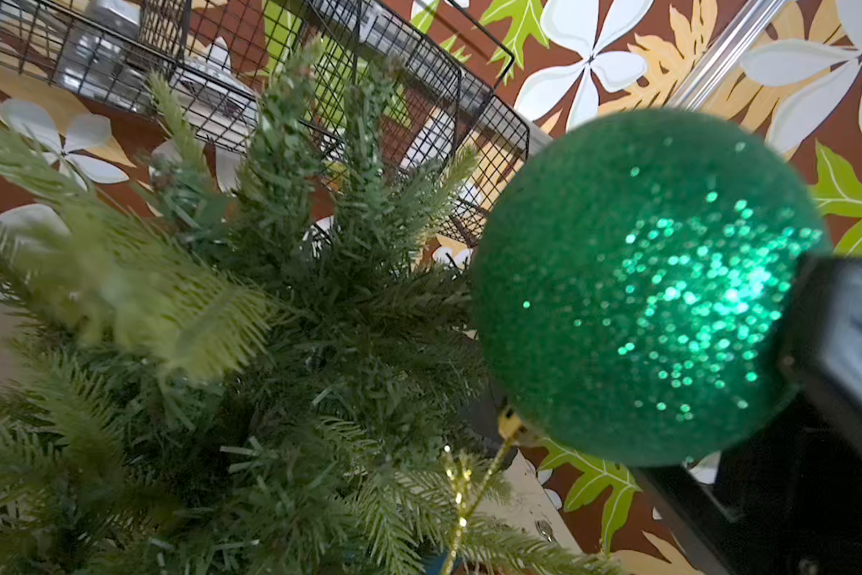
If the glittery green ball started tipping sideways toward the tree, which side of the glittery green ball, left or right as the camera sees it, would need a brace? left
After a quarter turn clockwise of the image, which of the glittery green ball or the tree lies closer to the right edge? the glittery green ball
After swapping the positions of the glittery green ball and the tree in an editor, which side of the tree is the glittery green ball on, right or left? left
Going from the bottom of the image toward the top, which do you get to later: the glittery green ball or the tree? the glittery green ball
